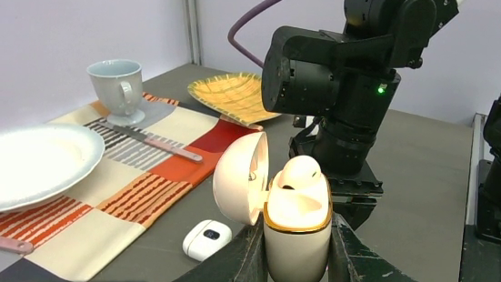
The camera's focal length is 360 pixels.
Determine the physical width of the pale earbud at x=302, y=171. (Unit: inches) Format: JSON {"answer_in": 0.6}
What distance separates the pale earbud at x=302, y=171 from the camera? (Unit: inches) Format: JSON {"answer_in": 5.2}
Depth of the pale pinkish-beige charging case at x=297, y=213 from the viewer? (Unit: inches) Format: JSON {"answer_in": 4.4}
